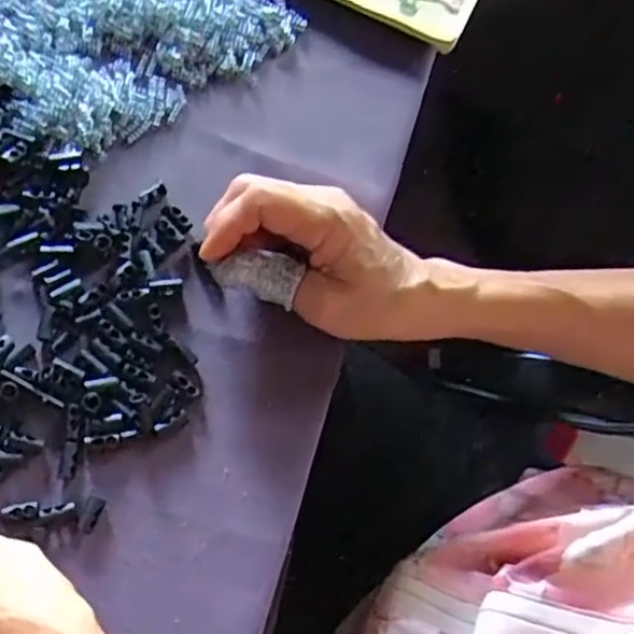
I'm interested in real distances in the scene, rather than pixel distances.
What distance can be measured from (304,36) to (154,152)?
123mm

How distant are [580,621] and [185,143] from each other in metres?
0.31

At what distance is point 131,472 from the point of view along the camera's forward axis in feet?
1.09

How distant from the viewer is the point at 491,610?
0.32m

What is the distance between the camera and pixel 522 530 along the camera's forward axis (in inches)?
14.67

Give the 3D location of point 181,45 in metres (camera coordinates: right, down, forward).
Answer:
(-0.085, -0.159, 0.409)

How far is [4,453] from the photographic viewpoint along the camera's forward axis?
0.31 metres

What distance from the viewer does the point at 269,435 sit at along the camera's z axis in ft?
1.17

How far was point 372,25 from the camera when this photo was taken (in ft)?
1.48

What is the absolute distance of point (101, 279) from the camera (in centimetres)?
35.4

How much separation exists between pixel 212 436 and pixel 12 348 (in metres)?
0.11

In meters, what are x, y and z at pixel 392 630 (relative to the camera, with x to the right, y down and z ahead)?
(0.035, 0.164, 0.360)

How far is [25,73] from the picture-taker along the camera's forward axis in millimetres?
372

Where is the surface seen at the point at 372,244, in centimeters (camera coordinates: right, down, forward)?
(2.1, -3.2, 33.7)

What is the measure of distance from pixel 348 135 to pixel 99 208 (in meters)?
0.15

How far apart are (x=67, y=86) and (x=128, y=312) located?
0.446 feet

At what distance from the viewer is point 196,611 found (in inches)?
12.52
